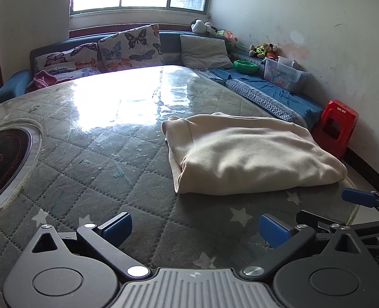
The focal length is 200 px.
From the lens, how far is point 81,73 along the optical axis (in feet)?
4.515

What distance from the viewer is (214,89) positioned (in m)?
0.517

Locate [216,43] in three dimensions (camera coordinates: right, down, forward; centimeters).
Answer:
(30.8, -129.2, 204.9)

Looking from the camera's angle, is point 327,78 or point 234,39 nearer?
point 327,78

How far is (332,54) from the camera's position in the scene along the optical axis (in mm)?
1363

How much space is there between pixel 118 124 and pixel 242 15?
8.810 ft

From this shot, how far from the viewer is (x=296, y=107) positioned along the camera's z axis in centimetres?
140.5

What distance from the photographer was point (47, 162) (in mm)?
234

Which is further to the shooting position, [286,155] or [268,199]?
[286,155]

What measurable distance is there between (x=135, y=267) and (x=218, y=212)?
0.155 metres

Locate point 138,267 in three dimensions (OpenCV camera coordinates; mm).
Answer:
(-19, 41, 63)

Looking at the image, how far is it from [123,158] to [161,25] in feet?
8.286

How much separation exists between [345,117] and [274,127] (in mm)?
1435

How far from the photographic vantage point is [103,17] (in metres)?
1.899

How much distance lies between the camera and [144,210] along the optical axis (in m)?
0.198

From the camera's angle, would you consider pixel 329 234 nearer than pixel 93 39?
Yes

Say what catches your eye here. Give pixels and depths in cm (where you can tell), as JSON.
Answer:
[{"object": "worktop", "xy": [93, 144], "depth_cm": 27.2}, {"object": "dark round inset", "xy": [0, 162]}, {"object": "single garment", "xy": [251, 154], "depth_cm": 25.9}]

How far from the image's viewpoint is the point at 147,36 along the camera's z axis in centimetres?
165.9
